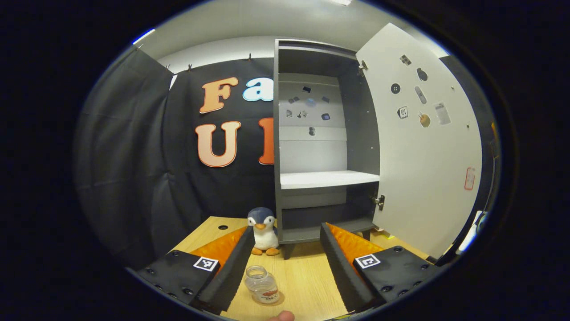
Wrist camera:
What is the depth value of the cabinet @ <325, 133>? Give it in inches.
Approx. 27.3 inches.
Measured from the camera, is point <319, 114> farther than the penguin @ <264, 232>?
Yes.
Compared with point <228, 117>, is point <341, 69> farther from the camera?
No.
